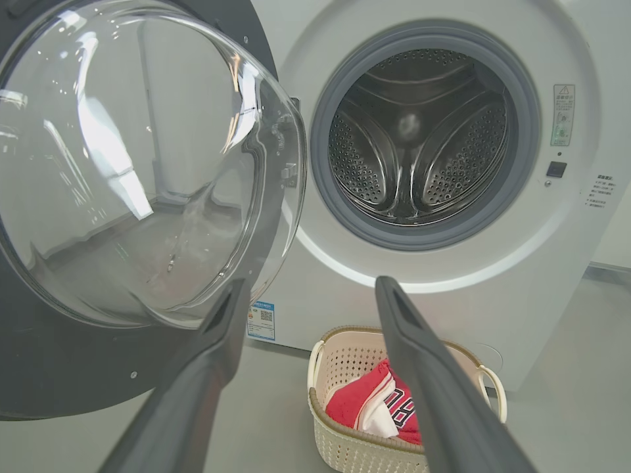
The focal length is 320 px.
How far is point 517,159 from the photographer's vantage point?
1.423 feet

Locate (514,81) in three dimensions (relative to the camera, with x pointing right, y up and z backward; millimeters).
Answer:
(250, 195, -406)

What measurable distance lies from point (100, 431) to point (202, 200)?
396 mm

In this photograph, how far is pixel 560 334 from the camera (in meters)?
0.842

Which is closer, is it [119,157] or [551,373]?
[119,157]

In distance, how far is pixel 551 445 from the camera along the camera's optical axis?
0.562 m

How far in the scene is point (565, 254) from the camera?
47.0 cm

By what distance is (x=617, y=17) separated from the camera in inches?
14.00

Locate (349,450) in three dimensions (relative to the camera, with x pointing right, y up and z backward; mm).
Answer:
(47, -296, -423)

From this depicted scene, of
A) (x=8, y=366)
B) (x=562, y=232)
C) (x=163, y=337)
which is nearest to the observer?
(x=8, y=366)

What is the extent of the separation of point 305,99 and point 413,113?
0.358m

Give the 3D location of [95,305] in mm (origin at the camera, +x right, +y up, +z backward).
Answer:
(-173, -55, -242)

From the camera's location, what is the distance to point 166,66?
245 millimetres

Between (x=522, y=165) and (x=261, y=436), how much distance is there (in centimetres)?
54.5

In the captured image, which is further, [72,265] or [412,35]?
[412,35]

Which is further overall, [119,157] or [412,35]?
[412,35]

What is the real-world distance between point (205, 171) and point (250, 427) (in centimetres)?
40.6

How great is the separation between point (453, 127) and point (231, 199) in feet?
1.992

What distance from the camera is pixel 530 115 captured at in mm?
413

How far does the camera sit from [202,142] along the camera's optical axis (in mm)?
286

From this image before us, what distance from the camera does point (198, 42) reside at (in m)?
0.263

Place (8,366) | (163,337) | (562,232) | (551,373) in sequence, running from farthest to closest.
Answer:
1. (551,373)
2. (562,232)
3. (163,337)
4. (8,366)

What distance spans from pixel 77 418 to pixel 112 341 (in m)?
0.301
